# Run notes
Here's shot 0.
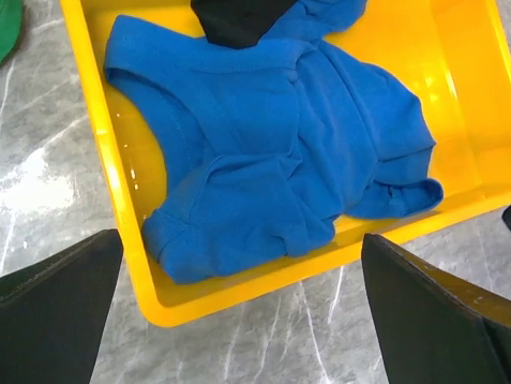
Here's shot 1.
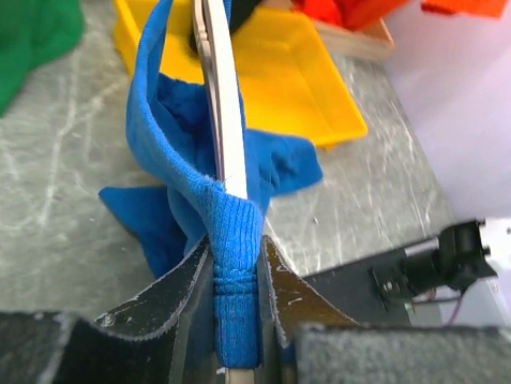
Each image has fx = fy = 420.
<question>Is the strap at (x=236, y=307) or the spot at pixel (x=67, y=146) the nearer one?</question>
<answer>The strap at (x=236, y=307).</answer>
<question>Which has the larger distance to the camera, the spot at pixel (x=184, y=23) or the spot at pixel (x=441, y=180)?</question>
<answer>The spot at pixel (x=441, y=180).</answer>
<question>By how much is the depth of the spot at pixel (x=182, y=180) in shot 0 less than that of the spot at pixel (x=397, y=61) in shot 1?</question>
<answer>69.6 centimetres.</answer>
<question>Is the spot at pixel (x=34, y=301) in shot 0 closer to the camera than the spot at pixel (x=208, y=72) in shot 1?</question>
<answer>Yes.</answer>
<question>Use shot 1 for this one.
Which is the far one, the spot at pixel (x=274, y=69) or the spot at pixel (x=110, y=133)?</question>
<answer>The spot at pixel (x=274, y=69).</answer>
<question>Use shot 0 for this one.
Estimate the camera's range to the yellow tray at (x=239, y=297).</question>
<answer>26.9 centimetres.</answer>
